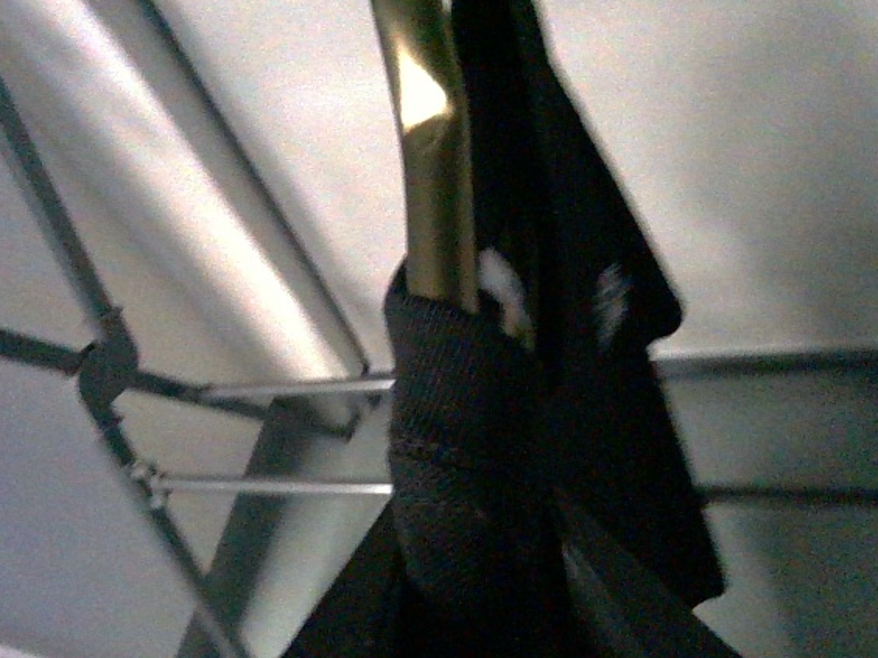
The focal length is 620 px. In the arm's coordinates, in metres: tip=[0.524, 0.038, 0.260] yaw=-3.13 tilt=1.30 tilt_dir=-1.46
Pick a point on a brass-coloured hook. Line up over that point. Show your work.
Brass-coloured hook: at (435, 140)
Going straight down, the gripper lands at: (460, 504)
Gap right in the picture ≈ 0.011 m (as if seen from straight overhead; perspective puts the point's pixel left of the landing spot)
Gap up in the picture ≈ 0.026 m
Picture right, in the arm's axes = (cos(yaw), sin(yaw)) = (cos(-3.13), sin(-3.13)) = (-1.000, -0.012)
Picture up, in the arm's axes = (-sin(yaw), cos(yaw)) = (0.012, -1.000)
Move = gap right * picture right + gap up * picture up = 0.011 * (-1.000, -0.012) + 0.026 * (0.012, -1.000) = (-0.011, -0.026) m
New position = tip + move = (0.524, 0.038) + (-0.011, -0.026) = (0.513, 0.012) m
Distance to move = sqrt((-0.011)^2 + (-0.026)^2) = 0.028 m
Lined up to begin with (within 0.02 m)? 0.028 >= 0.02, so no
